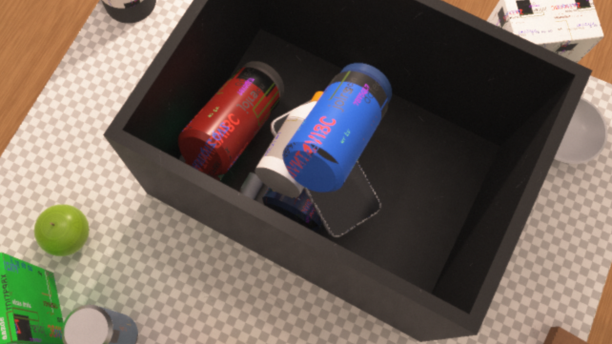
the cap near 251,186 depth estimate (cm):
78.8
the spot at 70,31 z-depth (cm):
159.2
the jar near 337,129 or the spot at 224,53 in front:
jar near 337,129
